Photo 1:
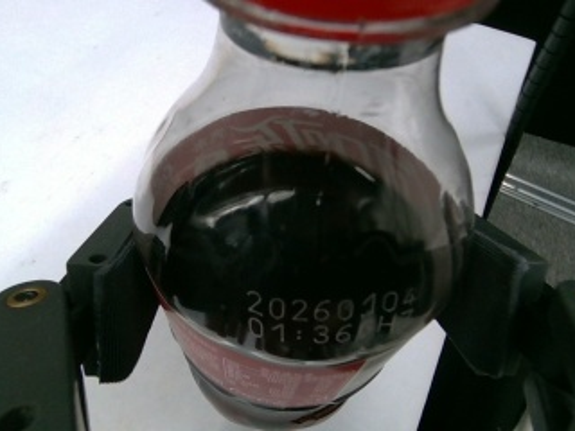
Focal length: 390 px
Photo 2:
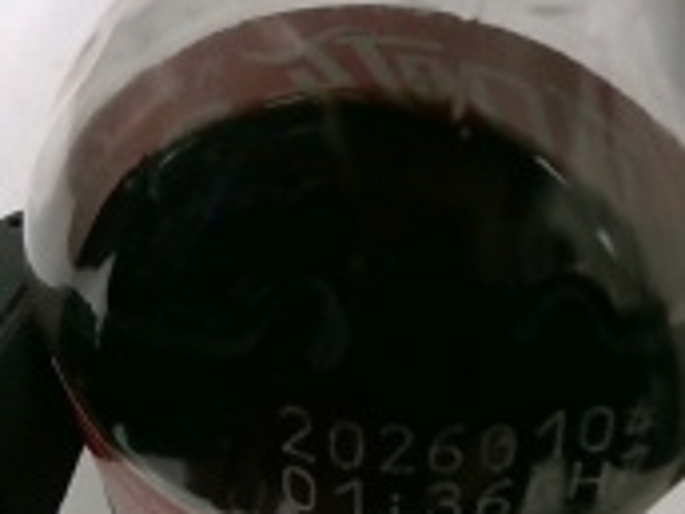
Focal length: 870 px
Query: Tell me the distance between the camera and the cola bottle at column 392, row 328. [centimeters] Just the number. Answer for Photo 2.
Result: 6.5
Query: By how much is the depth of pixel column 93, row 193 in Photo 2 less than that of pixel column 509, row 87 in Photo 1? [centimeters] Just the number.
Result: 27.4
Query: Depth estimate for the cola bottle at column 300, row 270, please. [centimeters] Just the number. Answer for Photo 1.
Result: 6.5
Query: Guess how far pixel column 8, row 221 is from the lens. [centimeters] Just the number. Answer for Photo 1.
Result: 22.7
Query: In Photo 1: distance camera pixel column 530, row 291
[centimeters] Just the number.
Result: 7.7
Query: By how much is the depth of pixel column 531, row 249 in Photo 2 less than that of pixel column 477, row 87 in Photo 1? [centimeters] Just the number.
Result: 27.6
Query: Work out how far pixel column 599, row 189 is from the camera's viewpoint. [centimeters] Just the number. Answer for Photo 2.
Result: 6.4
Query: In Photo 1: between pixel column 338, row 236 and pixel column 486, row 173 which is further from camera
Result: pixel column 486, row 173
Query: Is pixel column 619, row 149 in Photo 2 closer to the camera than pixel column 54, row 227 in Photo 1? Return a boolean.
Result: true
